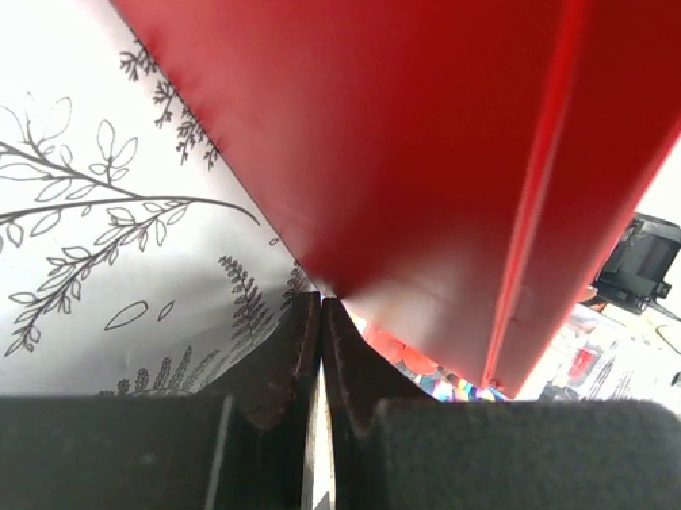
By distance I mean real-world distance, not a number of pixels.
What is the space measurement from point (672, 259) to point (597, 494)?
0.522m

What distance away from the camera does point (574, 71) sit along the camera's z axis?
44 millimetres

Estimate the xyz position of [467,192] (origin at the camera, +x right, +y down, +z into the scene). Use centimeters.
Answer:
(1.5, -0.7, 6.4)

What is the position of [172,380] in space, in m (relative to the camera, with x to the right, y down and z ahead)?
(-0.035, 0.026, 0.111)

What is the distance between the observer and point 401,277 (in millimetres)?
100

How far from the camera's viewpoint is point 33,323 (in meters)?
0.074

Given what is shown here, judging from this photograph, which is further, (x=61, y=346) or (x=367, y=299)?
(x=367, y=299)

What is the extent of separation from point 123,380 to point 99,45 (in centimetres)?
6.1

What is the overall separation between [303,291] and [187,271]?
0.171 ft

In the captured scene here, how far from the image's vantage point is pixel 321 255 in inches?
4.53

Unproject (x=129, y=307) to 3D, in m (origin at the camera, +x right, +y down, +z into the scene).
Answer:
(-0.036, 0.009, 0.089)

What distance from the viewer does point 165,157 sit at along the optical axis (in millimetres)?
80

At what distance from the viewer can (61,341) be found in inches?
3.14

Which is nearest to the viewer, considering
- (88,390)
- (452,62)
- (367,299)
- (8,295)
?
(452,62)

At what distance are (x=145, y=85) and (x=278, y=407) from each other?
0.048m

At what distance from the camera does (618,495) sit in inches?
1.22

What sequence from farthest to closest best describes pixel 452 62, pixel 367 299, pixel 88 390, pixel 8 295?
1. pixel 367 299
2. pixel 88 390
3. pixel 8 295
4. pixel 452 62

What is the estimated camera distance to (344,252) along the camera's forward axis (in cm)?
10.4

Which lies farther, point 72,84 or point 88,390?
point 88,390

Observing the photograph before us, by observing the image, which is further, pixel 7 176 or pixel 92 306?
pixel 92 306

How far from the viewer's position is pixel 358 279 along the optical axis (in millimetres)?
117

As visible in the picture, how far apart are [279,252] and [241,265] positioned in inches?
0.53
